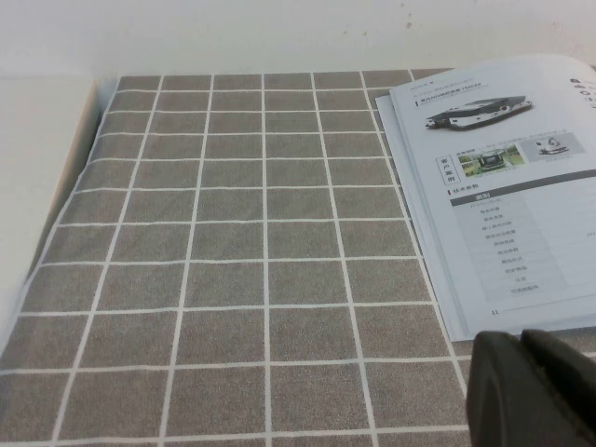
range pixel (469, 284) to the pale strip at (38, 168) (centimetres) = 33.6
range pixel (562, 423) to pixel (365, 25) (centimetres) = 52.7
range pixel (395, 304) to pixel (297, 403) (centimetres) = 9.1
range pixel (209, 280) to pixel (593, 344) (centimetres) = 22.9
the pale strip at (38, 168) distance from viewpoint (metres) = 0.448
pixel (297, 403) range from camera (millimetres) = 290
